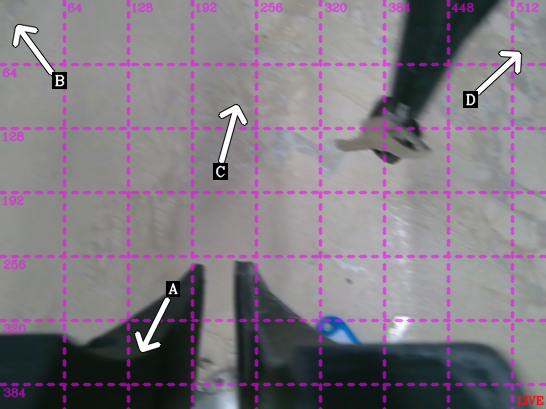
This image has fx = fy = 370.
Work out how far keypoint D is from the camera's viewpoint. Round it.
approximately 32 centimeters
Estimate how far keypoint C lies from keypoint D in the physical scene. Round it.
approximately 24 centimeters
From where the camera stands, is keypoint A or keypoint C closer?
keypoint A
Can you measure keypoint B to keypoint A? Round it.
approximately 36 centimeters
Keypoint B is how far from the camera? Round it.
approximately 30 centimeters
